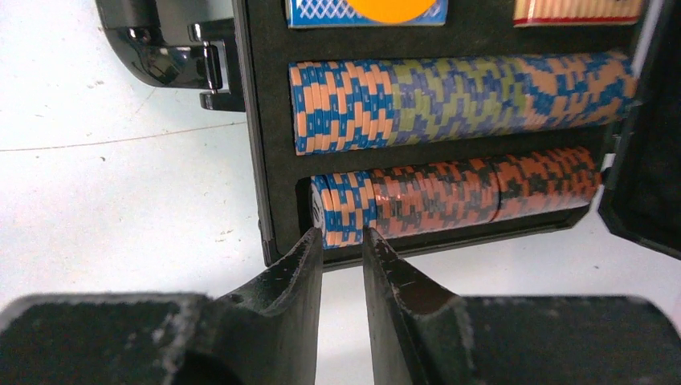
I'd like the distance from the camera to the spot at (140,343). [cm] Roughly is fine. ~3 centimeters.
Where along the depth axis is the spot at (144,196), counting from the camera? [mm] ~199 millimeters.
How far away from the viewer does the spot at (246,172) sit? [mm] ~209 millimeters.
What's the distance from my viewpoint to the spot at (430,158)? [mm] ~177 millimeters.
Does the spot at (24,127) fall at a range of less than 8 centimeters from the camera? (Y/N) N.
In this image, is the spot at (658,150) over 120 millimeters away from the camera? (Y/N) Y.
